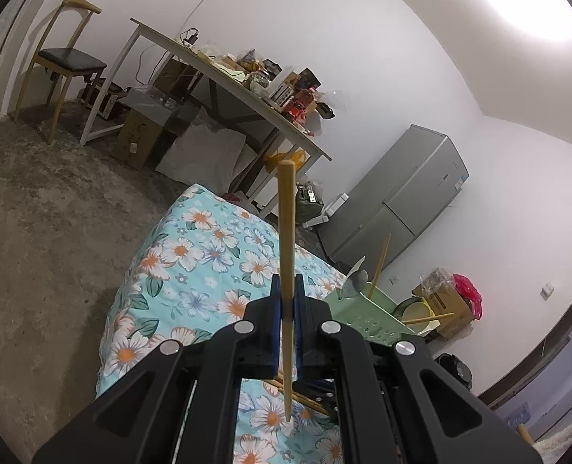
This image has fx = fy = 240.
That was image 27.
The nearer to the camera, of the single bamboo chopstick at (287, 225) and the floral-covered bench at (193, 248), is the single bamboo chopstick.
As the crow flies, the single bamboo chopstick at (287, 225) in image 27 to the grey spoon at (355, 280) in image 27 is 0.25 m.
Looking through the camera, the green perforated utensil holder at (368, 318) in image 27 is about 0.32 m away.
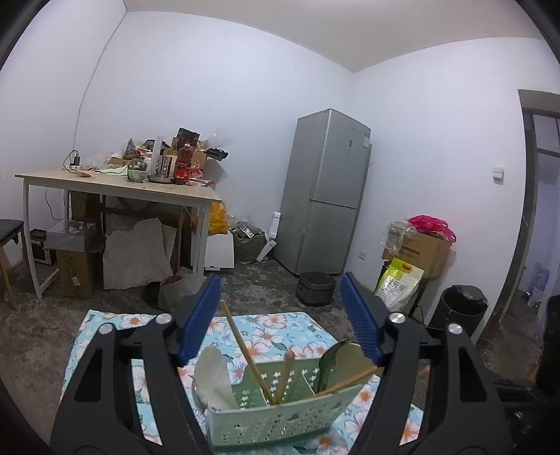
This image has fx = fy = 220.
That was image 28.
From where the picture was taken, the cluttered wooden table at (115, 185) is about 0.72 m away.
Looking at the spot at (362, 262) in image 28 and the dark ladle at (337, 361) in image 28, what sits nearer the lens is the dark ladle at (337, 361) in image 28.
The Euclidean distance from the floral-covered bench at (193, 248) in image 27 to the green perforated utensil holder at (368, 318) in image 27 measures 0.29 m.
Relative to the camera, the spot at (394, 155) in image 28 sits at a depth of 1.89 m.
